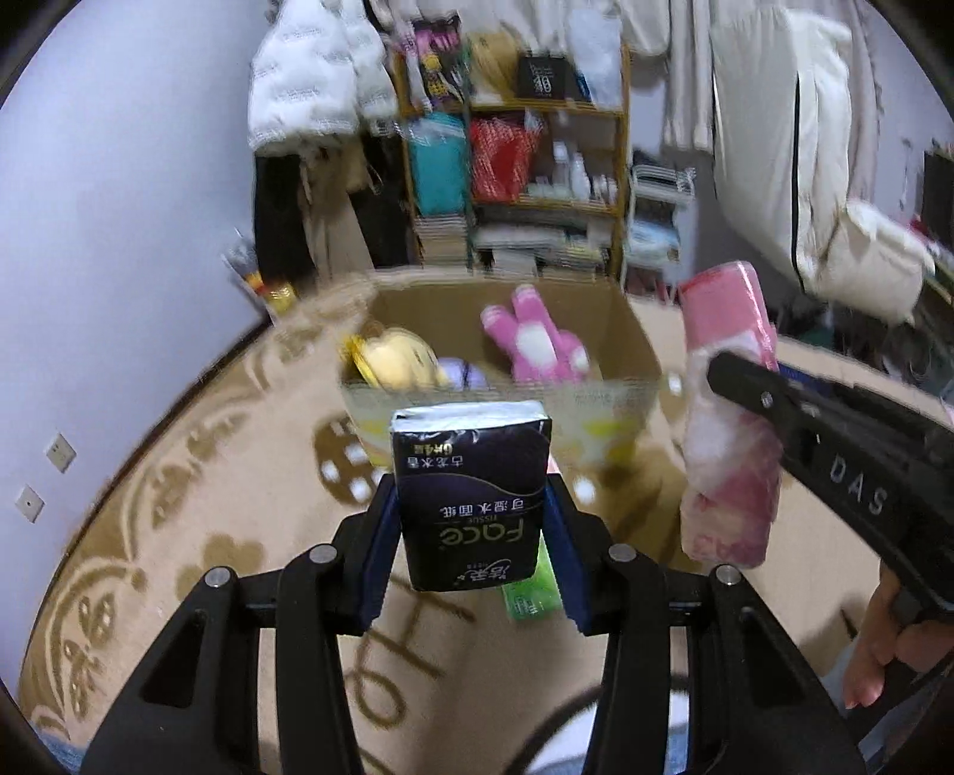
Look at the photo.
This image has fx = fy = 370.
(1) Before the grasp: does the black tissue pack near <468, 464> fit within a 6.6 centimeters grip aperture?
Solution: Yes.
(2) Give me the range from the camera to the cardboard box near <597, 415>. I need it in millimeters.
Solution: Depth: 267 millimeters.
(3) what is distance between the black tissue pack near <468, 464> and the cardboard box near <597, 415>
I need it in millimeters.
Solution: Somewhere around 194 millimeters.
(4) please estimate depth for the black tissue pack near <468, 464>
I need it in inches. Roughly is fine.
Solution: Looks like 4 inches.
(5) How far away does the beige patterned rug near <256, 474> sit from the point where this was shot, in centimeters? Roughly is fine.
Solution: About 32 centimeters.
